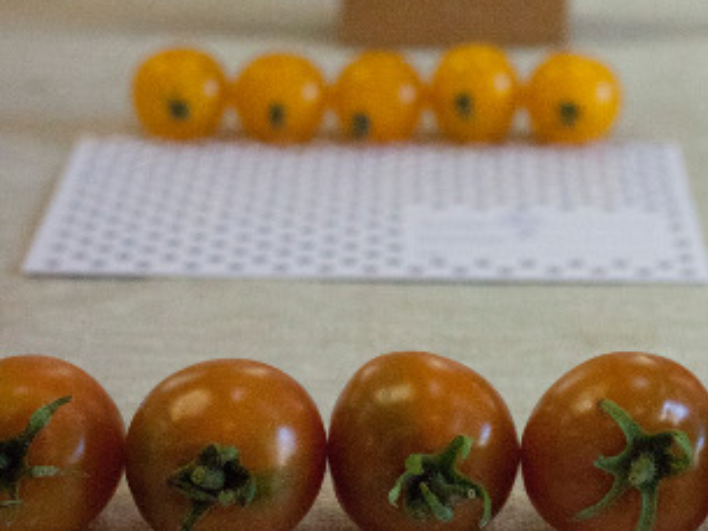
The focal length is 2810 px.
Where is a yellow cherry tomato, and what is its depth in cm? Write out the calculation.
Position in the image: (473, 94)
Endpoints: (473, 45), (473, 140)
Apparent size = 140 - 45 = 95 px
True size ~ 2.4 cm
Depth = focal length * true size / apparent size = 2810 * 2.4 / 95 = 71.0 cm
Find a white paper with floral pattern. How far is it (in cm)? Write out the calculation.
Position in the image: (373, 213)
Endpoints: (47, 213), (695, 213)
Apparent size = 695 - 47 = 648 px
True size ~ 15.5 cm
Depth = focal length * true size / apparent size = 2810 * 15.5 / 648 = 67.2 cm
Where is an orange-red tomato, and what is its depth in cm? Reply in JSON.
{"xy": [625, 452], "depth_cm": 49.0}
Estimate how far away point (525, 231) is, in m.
0.662
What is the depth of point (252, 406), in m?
0.498
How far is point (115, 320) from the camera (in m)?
0.614
